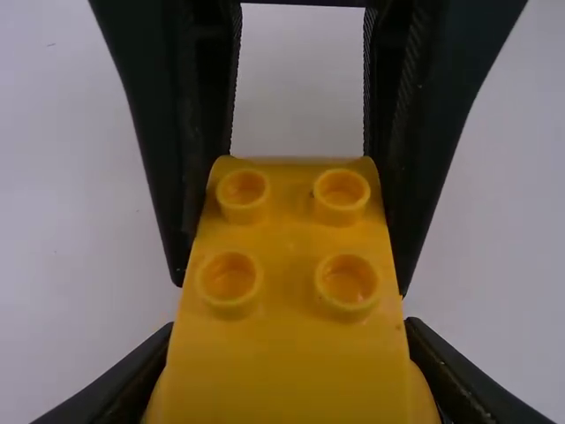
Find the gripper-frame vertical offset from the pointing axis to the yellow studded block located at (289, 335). Up 1.3 inches
